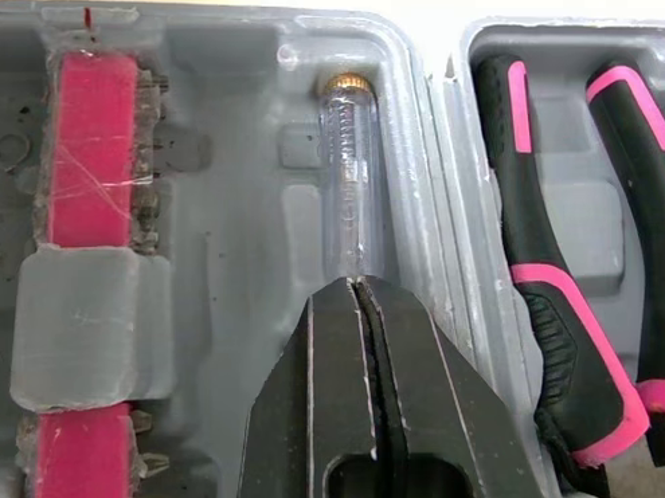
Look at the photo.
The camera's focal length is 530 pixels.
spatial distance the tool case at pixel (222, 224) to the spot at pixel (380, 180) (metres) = 0.038
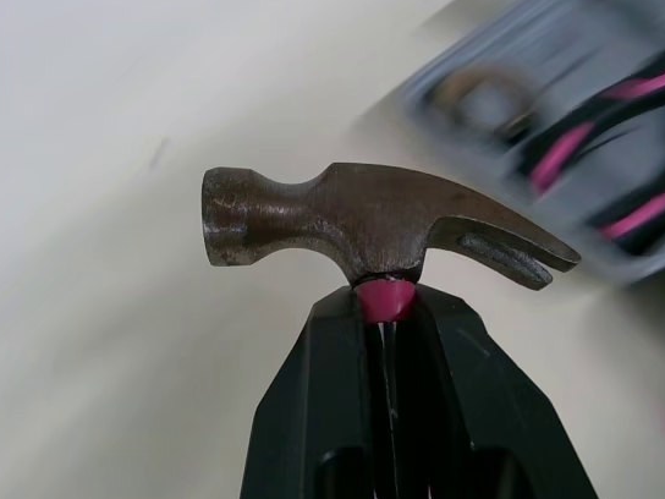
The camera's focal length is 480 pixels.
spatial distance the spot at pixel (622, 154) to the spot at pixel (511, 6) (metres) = 0.098
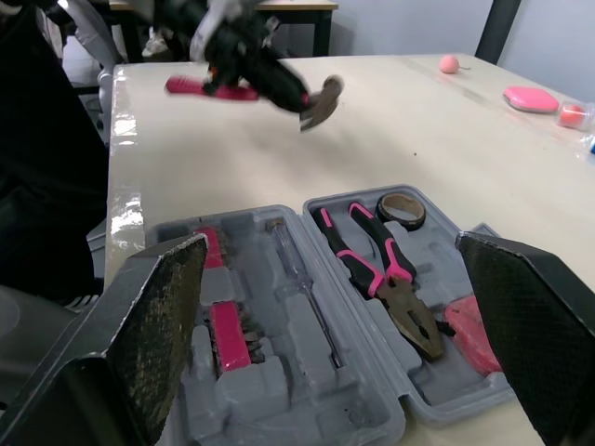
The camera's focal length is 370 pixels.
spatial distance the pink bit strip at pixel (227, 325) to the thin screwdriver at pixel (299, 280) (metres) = 0.062
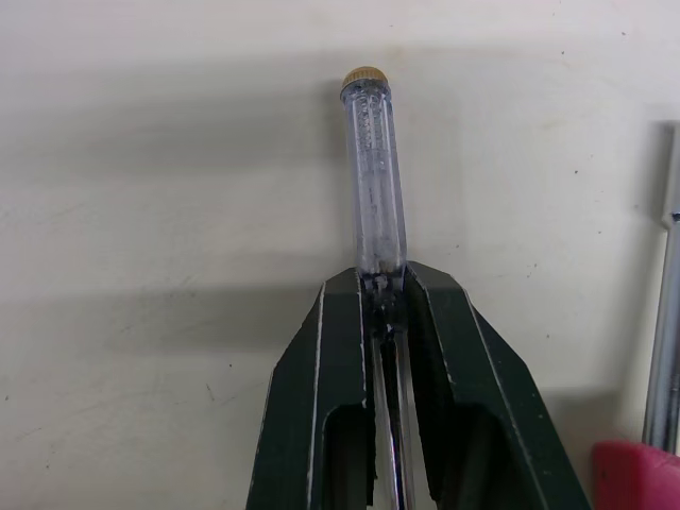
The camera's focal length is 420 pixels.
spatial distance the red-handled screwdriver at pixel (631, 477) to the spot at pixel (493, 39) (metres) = 0.108
